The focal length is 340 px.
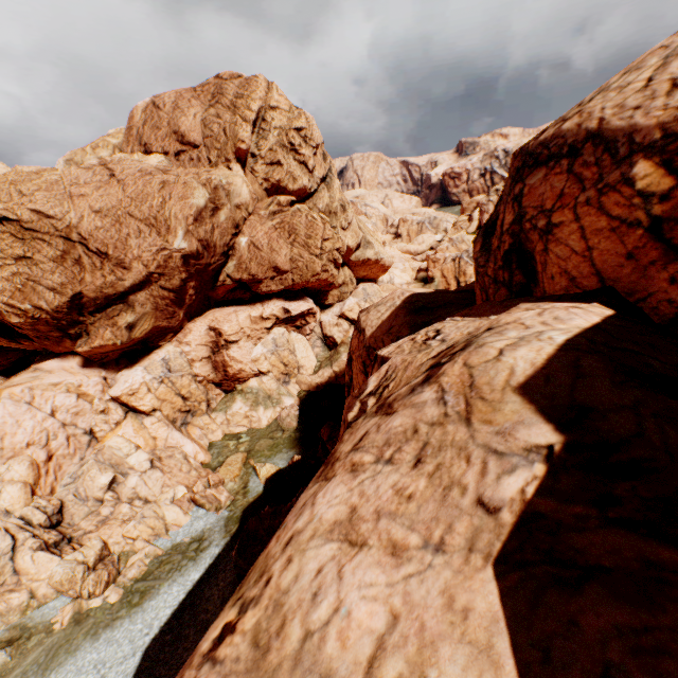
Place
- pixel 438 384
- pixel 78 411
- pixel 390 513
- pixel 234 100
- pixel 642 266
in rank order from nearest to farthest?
pixel 390 513, pixel 438 384, pixel 642 266, pixel 78 411, pixel 234 100

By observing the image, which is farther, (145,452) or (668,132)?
(145,452)

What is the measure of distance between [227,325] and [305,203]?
18.0 metres

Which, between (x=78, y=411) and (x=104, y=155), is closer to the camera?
(x=78, y=411)

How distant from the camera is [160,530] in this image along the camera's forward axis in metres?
23.7

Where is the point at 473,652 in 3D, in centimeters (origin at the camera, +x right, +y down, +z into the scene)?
(139, 325, 352)

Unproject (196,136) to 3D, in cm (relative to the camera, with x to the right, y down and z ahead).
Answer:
(-1501, -2138, 3572)

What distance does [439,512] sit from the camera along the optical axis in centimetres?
497

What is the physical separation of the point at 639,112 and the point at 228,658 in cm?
1364

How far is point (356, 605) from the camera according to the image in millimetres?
4445

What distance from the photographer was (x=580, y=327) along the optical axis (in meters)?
6.82

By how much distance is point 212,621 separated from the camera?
1666 cm

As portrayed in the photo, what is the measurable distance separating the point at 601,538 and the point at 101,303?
106ft

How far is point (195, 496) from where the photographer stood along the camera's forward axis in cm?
2547

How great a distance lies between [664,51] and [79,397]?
37616 mm

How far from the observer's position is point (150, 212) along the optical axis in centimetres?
2695

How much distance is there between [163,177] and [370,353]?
23.1 metres

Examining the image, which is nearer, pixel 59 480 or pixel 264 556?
pixel 264 556

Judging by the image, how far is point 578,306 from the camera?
7.93m

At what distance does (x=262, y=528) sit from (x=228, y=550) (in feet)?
12.1

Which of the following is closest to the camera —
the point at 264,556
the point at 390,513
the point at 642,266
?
the point at 390,513

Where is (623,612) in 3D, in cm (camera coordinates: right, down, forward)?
(274, 263, 326)

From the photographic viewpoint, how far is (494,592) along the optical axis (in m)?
3.84
